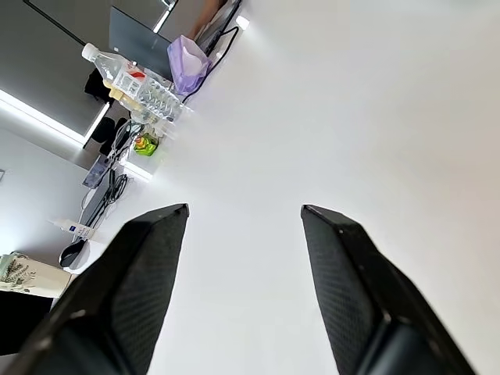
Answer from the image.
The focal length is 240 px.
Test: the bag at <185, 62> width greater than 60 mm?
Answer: Yes
